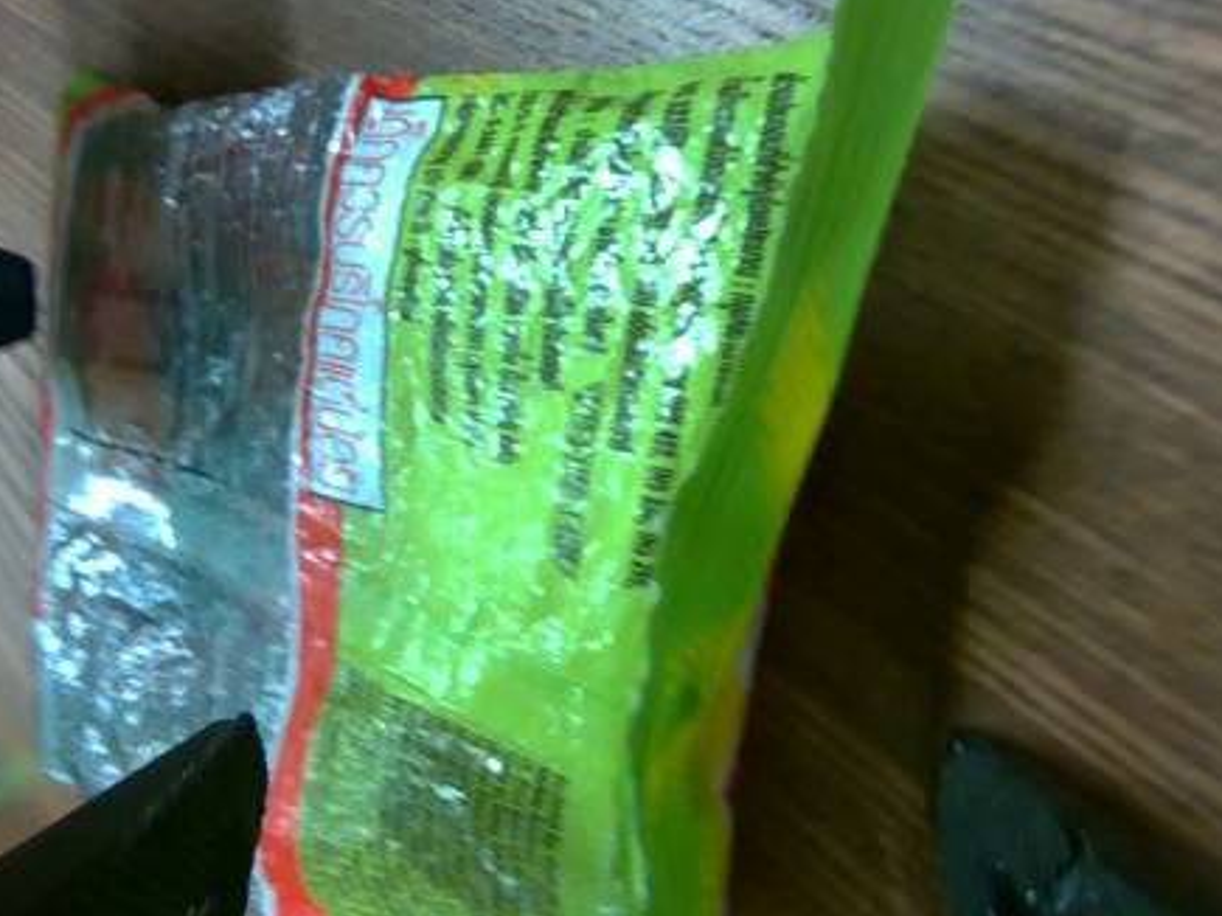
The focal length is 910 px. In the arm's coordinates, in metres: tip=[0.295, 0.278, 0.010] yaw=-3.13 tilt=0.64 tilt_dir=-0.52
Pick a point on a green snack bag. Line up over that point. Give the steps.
Green snack bag: pixel (456, 304)
Going straight down, the gripper lands at: (598, 767)
Offset right in the image ≈ -0.016 m
Offset up in the image ≈ 0.048 m
Image right, in the arm's axes = (cos(yaw), sin(yaw)) = (cos(-3.13), sin(-3.13)) = (-1.000, -0.012)
Image up, in the arm's axes = (-sin(yaw), cos(yaw)) = (0.012, -1.000)
Move = offset right × image right + offset up × image up = -0.016 × (-1.000, -0.012) + 0.048 × (0.012, -1.000) = (0.017, -0.048) m
Goal = tip + move = (0.295, 0.278) + (0.017, -0.048) = (0.312, 0.230) m
Length of the move = √(0.017² + (-0.048)²) = 0.051 m
Lined up to begin with (within 0.02 m)? 0.051 ≥ 0.02, so no
